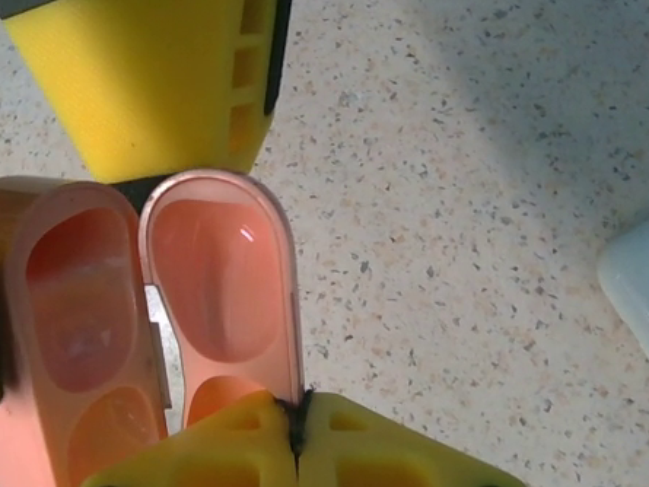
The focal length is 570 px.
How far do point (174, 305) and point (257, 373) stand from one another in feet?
0.05

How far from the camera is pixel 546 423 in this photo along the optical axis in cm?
21.5

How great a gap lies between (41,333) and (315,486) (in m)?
0.04

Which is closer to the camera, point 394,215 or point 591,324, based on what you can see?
point 591,324

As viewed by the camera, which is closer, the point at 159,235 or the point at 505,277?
the point at 159,235

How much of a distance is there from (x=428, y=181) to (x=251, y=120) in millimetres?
130

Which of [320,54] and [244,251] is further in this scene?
[320,54]

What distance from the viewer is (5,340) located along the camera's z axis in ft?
0.25

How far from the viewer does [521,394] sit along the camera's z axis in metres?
0.22

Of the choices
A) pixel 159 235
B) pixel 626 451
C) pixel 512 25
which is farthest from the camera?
pixel 512 25

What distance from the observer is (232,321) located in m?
0.09

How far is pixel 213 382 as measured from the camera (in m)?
0.09

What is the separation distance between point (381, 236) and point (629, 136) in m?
0.10

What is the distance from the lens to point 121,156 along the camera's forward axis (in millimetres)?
113

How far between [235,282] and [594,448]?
0.18 m

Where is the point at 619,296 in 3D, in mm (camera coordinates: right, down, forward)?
(100, 18, 200)

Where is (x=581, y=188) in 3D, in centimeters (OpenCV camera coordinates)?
(9.7, -2.1, 22.0)

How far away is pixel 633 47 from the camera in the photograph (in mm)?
221

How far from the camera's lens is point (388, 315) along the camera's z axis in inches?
9.16

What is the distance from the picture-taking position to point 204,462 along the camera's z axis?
70 mm

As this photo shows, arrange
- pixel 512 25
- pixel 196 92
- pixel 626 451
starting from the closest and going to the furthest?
pixel 196 92, pixel 626 451, pixel 512 25

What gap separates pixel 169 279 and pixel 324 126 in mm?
173

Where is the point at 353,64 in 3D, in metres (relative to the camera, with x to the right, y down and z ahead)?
(0.012, -0.078, 0.247)
